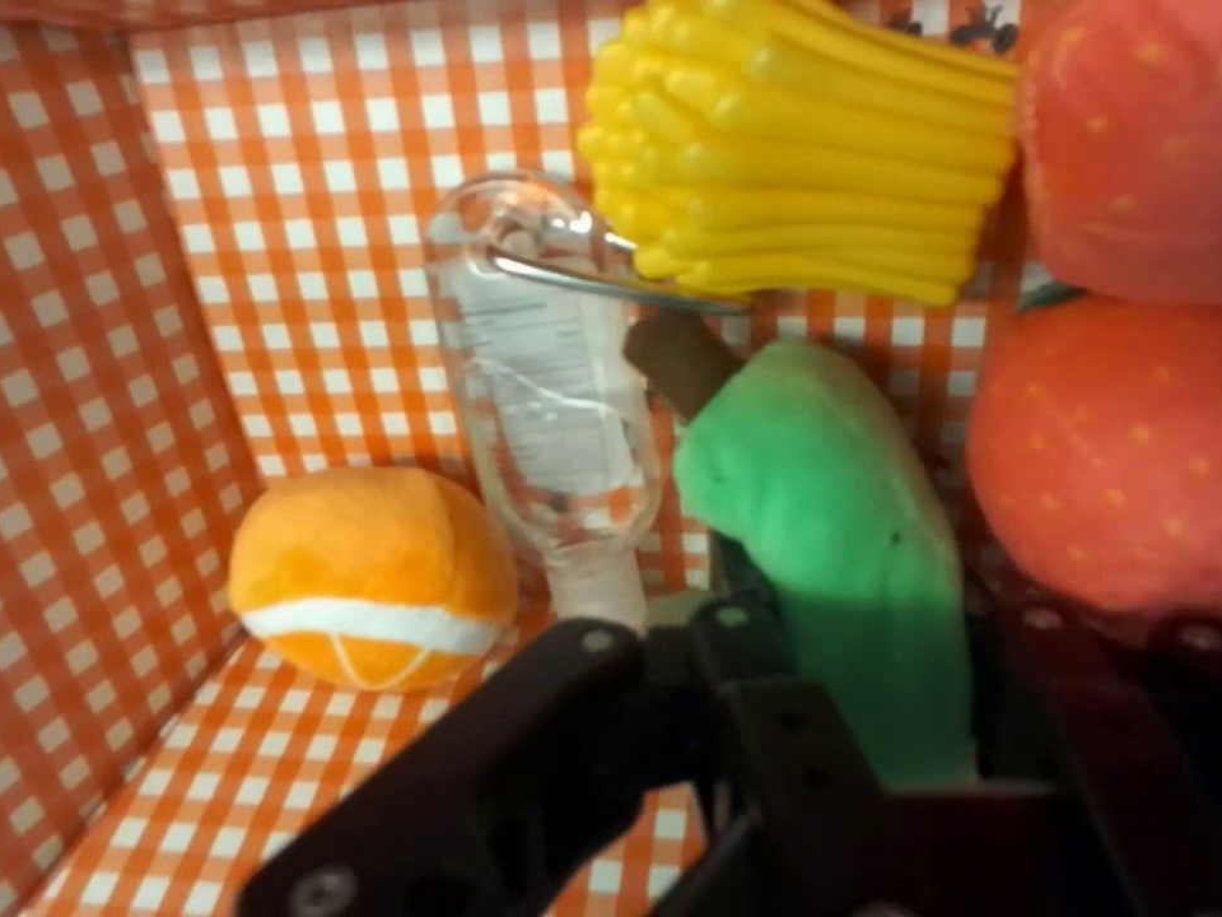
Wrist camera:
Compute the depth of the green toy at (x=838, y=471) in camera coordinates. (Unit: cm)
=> 14.3
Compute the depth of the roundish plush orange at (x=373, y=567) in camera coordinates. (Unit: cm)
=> 17.9
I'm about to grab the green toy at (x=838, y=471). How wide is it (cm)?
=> 3.2
